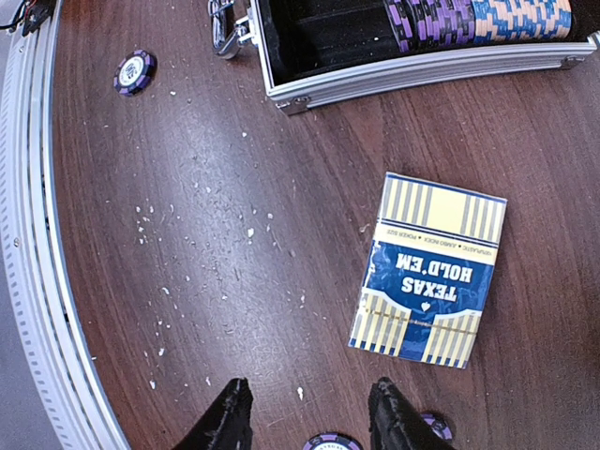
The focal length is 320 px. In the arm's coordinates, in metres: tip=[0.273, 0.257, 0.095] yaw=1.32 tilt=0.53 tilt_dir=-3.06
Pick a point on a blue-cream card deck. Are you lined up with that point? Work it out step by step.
Blue-cream card deck: at (436, 238)
Spot straight below the gripper: (337, 330)
Offset right in the image ≈ 0.052 m
Offset up in the image ≈ 0.051 m
Image right, in the arm's axes = (cos(yaw), sin(yaw)) = (cos(1.32), sin(1.32)) = (0.248, 0.969)
Image up, in the arm's axes = (-sin(yaw), cos(yaw)) = (-0.969, 0.248)
Move = offset right × image right + offset up × image up = 0.052 × (0.248, 0.969) + 0.051 × (-0.969, 0.248) = (-0.037, 0.063) m
New position = tip + move = (0.273, 0.257) + (-0.037, 0.063) = (0.236, 0.320) m
Length of the move = √((-0.037)² + 0.063²) = 0.073 m
Lined up (within 0.02 m)? 0.073 ≥ 0.02, so no
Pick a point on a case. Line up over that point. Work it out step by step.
Case: at (325, 51)
Spot straight below the gripper: (337, 330)
Offset right in the image ≈ 0.000 m
Offset up in the image ≈ 0.167 m
Image right, in the arm's axes = (cos(yaw), sin(yaw)) = (cos(1.32), sin(1.32)) = (0.248, 0.969)
Image up, in the arm's axes = (-sin(yaw), cos(yaw)) = (-0.969, 0.248)
Move = offset right × image right + offset up × image up = 0.000 × (0.248, 0.969) + 0.167 × (-0.969, 0.248) = (-0.162, 0.041) m
New position = tip + move = (0.273, 0.257) + (-0.162, 0.041) = (0.111, 0.298) m
Length of the move = √((-0.162)² + 0.041²) = 0.167 m
Lined up before the move (within 0.02 m)? 0.167 ≥ 0.02, so no
